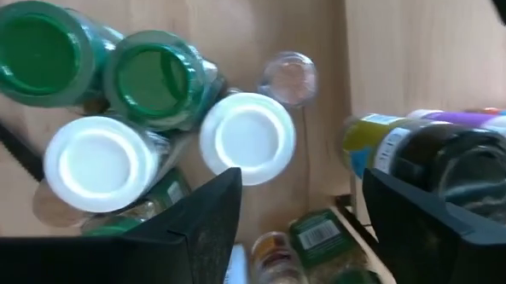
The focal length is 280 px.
left or right of the gripper, the dark-handled knife near 15,144? left
how far do my fingers have to go to hit the green-capped jar near 164,84, each way left: 2.4 inches, up: 1.3 inches, forward: 1.1 inches
how far till the fingertips are even with the dark-handled knife near 15,144 about 3.8 inches
